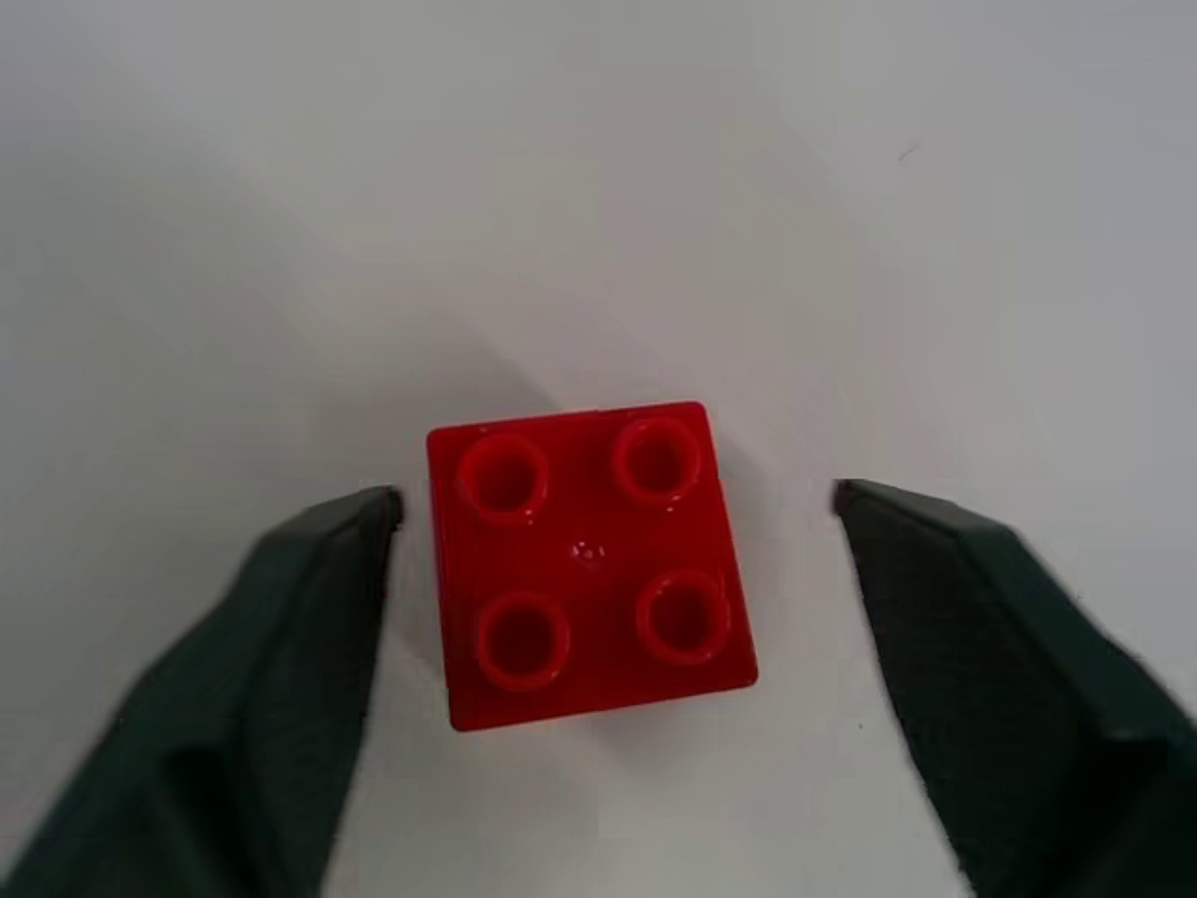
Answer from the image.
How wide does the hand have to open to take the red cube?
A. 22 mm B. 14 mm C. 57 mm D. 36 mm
D
